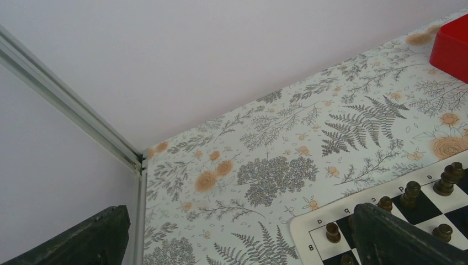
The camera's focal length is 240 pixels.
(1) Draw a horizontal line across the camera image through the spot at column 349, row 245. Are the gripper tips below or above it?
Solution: above
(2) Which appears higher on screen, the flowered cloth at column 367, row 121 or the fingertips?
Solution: the flowered cloth at column 367, row 121
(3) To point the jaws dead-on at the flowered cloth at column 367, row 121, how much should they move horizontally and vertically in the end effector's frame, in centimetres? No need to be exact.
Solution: right: 21; down: 8
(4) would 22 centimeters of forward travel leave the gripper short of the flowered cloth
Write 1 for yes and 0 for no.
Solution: 1
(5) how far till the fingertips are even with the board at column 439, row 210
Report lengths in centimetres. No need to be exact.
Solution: 14
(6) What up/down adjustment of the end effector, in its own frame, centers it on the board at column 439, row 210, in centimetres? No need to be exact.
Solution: down: 13
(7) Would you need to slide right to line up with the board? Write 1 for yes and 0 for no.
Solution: 1
